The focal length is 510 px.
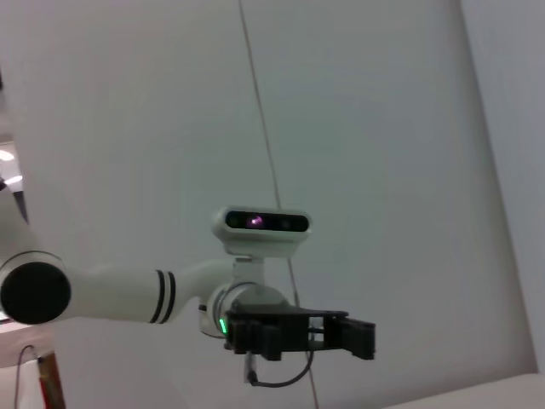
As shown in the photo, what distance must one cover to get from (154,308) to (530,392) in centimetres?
60.0

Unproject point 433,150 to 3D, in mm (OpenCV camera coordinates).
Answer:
(279, -100, 930)

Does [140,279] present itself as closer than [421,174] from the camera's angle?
Yes

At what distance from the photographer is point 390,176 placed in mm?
923

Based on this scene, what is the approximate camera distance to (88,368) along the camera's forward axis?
85.5cm

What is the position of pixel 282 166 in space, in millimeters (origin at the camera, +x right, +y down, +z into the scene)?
(7, -69, 906)

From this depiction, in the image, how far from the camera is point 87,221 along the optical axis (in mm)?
877

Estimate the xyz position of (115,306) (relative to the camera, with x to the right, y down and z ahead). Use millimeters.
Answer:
(-178, 110, 568)

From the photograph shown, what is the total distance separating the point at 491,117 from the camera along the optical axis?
2.954 ft

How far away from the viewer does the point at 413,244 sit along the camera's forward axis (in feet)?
3.02

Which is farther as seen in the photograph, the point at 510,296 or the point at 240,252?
the point at 510,296

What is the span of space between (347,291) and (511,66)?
0.45 meters

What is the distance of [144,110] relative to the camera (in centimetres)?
88.6

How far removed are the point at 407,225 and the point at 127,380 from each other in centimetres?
54.7

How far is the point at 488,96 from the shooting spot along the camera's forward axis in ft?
2.96

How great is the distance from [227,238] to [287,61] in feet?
1.48

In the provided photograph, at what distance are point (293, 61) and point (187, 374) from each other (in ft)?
1.86

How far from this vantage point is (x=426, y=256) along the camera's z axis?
0.92 metres

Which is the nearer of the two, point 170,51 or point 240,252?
point 240,252

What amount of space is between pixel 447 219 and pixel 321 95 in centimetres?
31.5

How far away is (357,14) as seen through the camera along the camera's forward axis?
91.5 centimetres
